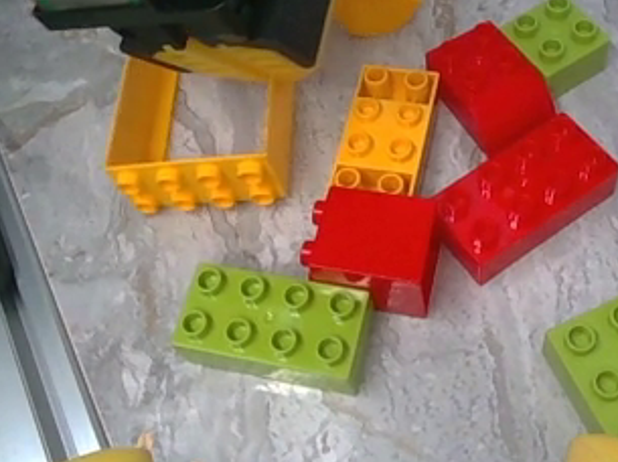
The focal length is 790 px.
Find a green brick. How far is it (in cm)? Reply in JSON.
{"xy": [282, 329], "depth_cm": 26.3}
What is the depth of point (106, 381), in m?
0.285
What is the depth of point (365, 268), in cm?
26.1
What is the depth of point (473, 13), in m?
0.351
